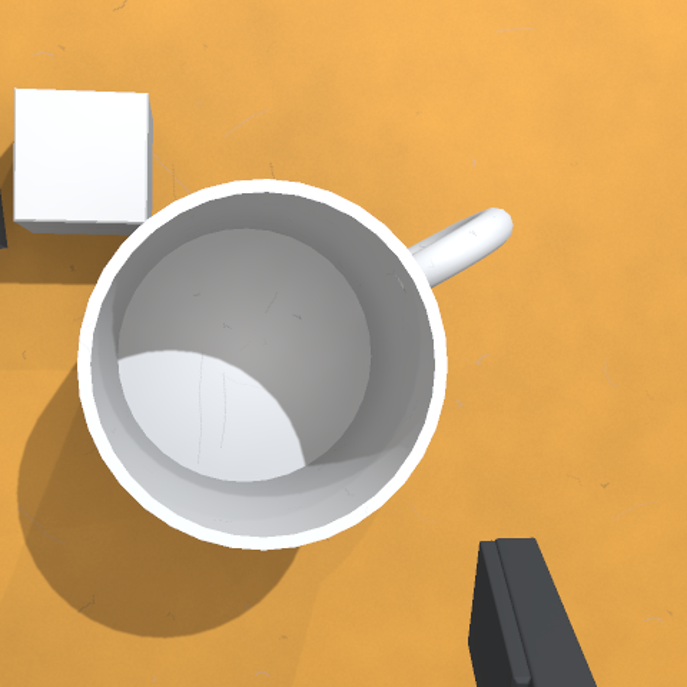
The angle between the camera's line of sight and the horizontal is 81°.
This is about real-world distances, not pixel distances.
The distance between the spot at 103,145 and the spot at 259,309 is 7.3 centimetres.
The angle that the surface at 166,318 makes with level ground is 0°.
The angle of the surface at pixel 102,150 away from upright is 90°.
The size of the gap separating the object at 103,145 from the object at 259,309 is 0.5 centimetres.
